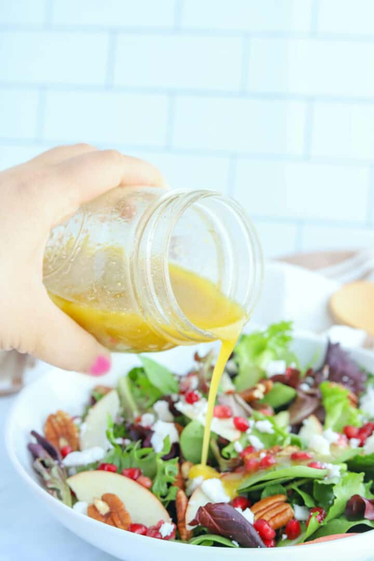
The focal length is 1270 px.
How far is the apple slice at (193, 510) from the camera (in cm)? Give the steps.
Edges: (199, 487), (188, 530)
Physical size ≈ 2.4 cm
Size in the image = √((199 - 188)² + (530 - 487)²) = 44 px
Distance = focal length × physical size / size in the image = 1270 × 2.4 / 44 = 69.3 cm
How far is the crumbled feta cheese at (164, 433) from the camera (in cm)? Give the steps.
Edges: (159, 419), (159, 453)
Physical size ≈ 2.1 cm
Size in the image = 453 - 419 = 34 px
Distance = focal length × physical size / size in the image = 1270 × 2.1 / 34 = 78.4 cm
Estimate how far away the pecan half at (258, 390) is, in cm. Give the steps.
Edges: (243, 399), (273, 382)
Physical size ≈ 2.4 cm
Size in the image = √((273 - 243)² + (399 - 382)²) = 34 px
Distance = focal length × physical size / size in the image = 1270 × 2.4 / 34 = 89.6 cm
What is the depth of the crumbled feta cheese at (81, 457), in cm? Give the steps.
Edges: (62, 462), (105, 453)
Physical size ≈ 2.7 cm
Size in the image = √((105 - 62)² + (462 - 453)²) = 44 px
Distance = focal length × physical size / size in the image = 1270 × 2.7 / 44 = 77.9 cm
